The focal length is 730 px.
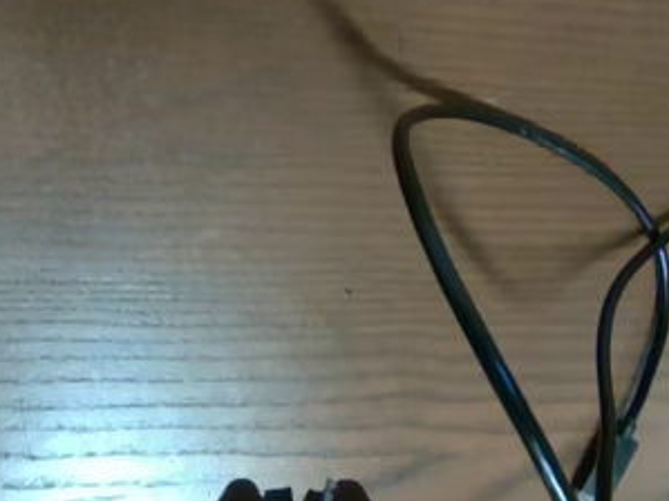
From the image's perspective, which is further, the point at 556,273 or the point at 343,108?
the point at 556,273

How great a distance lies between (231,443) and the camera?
0.238 meters

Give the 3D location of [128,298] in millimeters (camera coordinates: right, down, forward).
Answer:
(-63, 15, 218)

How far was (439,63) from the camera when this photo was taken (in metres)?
0.240

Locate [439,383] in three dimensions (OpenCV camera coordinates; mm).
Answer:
(37, 48, 263)

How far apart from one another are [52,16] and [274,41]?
6.3cm

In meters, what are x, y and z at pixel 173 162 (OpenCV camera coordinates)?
(-0.048, -0.026, 0.215)

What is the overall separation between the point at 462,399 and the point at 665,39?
0.150m

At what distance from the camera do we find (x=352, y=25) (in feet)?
0.746

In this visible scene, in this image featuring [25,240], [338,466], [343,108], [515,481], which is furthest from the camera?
[515,481]

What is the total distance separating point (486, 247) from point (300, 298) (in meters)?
0.070

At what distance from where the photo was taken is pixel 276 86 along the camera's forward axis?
0.222 metres

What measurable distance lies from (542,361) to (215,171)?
0.471 feet

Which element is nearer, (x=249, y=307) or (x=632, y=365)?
(x=249, y=307)

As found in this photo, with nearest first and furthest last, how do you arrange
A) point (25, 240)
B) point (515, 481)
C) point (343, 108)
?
point (25, 240) < point (343, 108) < point (515, 481)

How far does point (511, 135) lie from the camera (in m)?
0.254

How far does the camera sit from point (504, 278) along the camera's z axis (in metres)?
0.264

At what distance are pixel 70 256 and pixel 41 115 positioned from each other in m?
0.041

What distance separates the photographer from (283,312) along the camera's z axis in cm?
23.6

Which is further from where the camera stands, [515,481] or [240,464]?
[515,481]

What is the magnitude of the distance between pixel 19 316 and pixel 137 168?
5.5cm

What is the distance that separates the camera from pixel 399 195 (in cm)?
24.3

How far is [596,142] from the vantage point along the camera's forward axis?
26.7 centimetres
